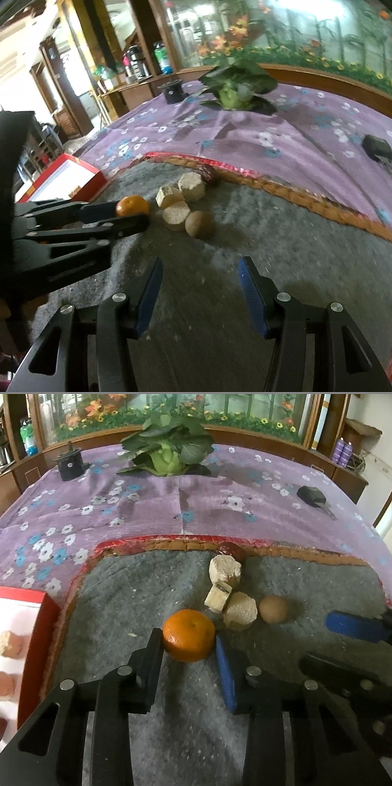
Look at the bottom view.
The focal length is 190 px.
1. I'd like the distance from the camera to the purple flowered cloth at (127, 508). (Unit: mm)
232 mm
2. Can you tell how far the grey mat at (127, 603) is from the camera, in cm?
15.0 cm
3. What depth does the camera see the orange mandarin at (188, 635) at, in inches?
4.2 in
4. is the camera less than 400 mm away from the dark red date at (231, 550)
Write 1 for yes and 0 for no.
1
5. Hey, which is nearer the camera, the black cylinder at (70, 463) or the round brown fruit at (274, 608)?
The round brown fruit
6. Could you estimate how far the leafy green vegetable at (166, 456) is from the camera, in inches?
10.1 in
